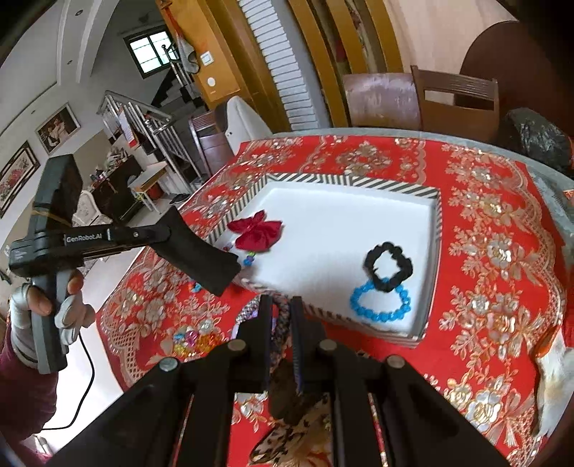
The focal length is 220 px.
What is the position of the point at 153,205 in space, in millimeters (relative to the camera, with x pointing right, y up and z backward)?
(-1635, 535, -2555)

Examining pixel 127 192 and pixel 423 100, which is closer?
pixel 423 100

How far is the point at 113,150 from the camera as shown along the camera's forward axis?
288.8cm

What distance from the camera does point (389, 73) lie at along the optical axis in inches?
24.43

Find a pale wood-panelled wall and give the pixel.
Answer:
[441, 32]

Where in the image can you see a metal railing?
[143, 119]

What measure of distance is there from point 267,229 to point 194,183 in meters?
2.312

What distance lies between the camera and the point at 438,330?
175 millimetres

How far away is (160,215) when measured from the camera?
250.7cm

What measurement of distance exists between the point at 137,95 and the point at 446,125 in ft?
16.267

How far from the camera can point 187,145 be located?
7.015 ft

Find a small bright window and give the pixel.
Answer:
[149, 54]

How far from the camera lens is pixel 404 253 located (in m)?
0.250

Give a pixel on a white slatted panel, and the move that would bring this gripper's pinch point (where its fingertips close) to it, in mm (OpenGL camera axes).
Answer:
(283,68), offset (32, 984, -762)

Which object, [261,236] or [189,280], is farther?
[189,280]

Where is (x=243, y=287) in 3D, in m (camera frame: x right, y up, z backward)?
(-0.048, -0.059, -0.306)

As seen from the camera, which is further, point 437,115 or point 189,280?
point 437,115

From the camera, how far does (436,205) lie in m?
0.265

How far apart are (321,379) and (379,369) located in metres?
0.022

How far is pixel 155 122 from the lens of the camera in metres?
1.868

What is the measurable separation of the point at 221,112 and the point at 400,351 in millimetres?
1195
